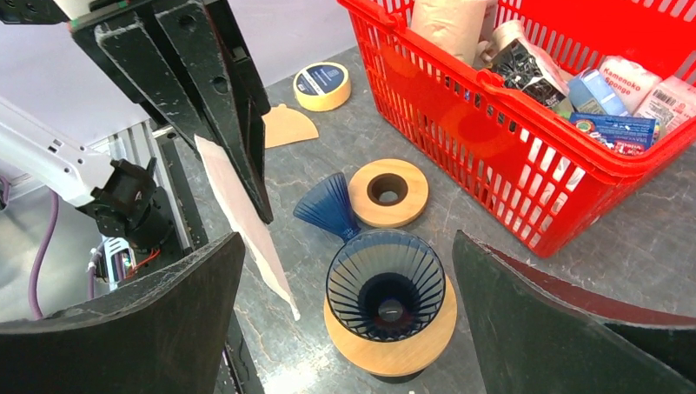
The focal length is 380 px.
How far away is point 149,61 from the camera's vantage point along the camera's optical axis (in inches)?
7.01

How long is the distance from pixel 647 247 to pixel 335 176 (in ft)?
1.375

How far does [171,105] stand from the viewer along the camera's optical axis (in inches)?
7.54

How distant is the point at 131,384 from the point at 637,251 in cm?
57.8

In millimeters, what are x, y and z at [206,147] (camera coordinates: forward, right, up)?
(196, -74, 26)

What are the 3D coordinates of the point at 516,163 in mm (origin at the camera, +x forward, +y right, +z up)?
(399, 181, 36)

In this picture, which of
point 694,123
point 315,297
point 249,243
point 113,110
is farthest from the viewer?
point 113,110

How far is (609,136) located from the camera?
44.9 cm

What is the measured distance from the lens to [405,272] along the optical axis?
34.2cm

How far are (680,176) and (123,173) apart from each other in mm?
776

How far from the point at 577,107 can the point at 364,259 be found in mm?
410

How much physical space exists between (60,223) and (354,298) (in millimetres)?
605

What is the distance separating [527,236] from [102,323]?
1.597 ft

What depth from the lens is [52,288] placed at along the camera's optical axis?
22.86 inches

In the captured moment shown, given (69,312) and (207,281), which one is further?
(207,281)

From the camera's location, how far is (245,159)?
0.686 feet

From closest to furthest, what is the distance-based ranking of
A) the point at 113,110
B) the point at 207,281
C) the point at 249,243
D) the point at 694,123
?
the point at 207,281
the point at 249,243
the point at 694,123
the point at 113,110

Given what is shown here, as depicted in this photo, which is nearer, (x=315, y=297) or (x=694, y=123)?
(x=694, y=123)

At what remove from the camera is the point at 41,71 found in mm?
642

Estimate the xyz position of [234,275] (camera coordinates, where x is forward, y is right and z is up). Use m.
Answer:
(0.139, -0.042, -0.029)

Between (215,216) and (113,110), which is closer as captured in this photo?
(215,216)

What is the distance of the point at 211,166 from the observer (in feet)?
0.628

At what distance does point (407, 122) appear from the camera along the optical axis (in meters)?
0.586
